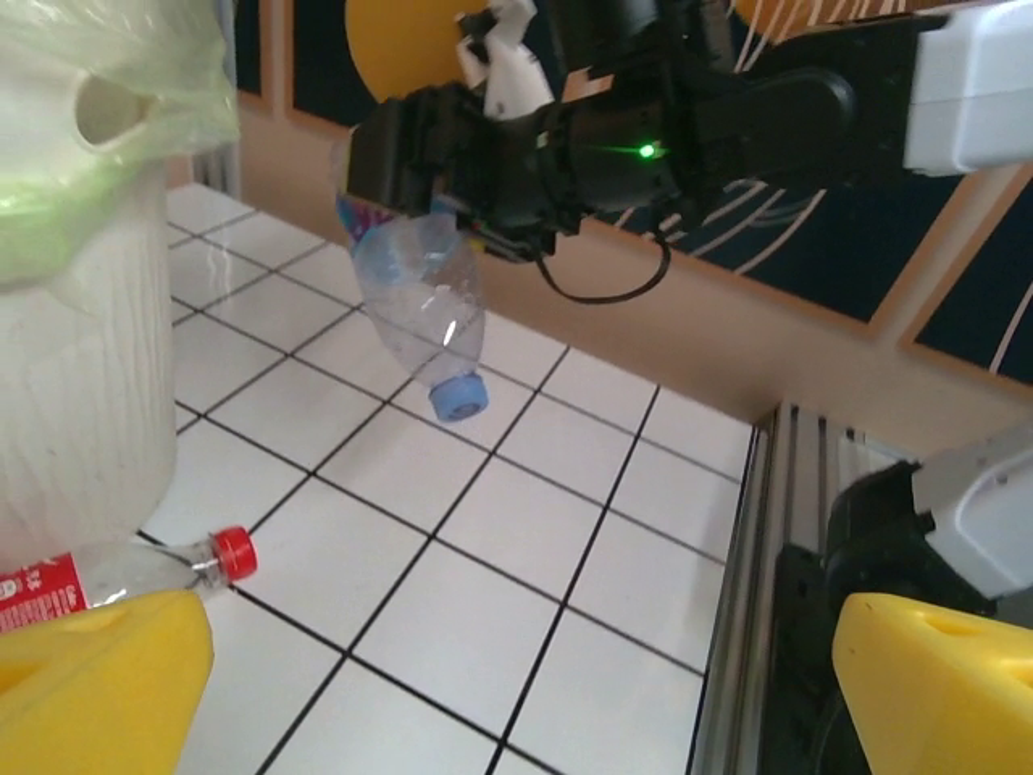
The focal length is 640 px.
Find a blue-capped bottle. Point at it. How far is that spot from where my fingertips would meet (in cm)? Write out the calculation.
Where the fingertips would meet: at (522, 623), depth ≈ 9.4 cm
Blue-capped bottle: at (414, 262), depth ≈ 38.5 cm
Ahead = object depth - fingertip depth = 38.5 - 9.4 = 29.1 cm
Right of the fingertips ≈ -6.1 cm
Down from the fingertips ≈ -11.2 cm
Distance = sqrt(ahead^2 + right^2 + down^2) = sqrt(29.1^2 + (-6.1)^2 + (-11.2)^2) = 31.8 cm
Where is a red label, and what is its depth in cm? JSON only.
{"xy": [37, 593], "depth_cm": 29.0}
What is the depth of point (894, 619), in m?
0.081
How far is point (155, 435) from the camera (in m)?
0.378
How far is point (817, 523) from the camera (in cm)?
53.8
